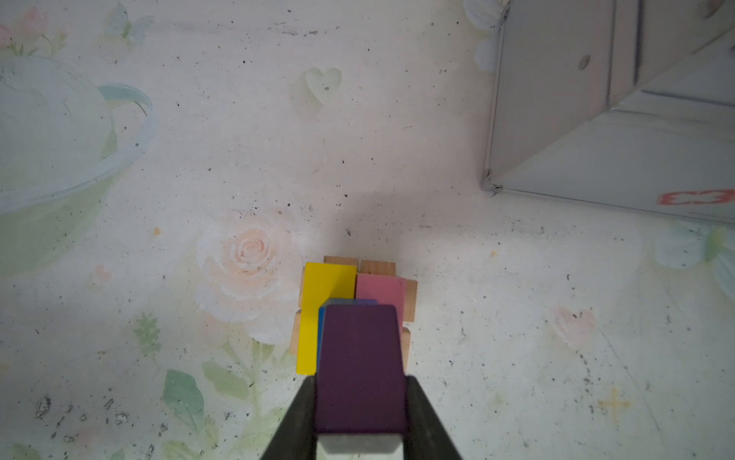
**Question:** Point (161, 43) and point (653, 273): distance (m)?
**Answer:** 0.482

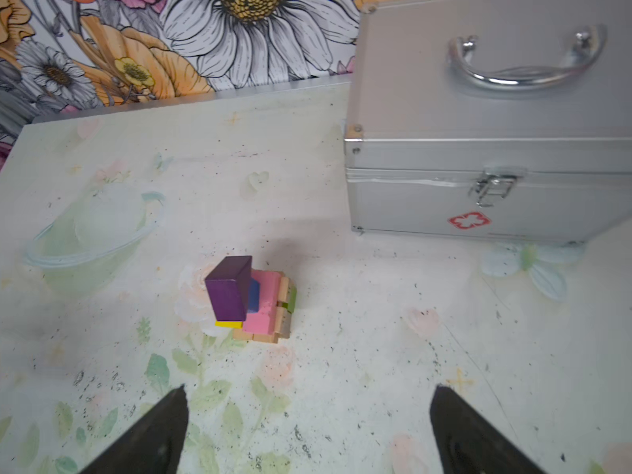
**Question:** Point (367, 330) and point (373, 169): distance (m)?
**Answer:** 0.174

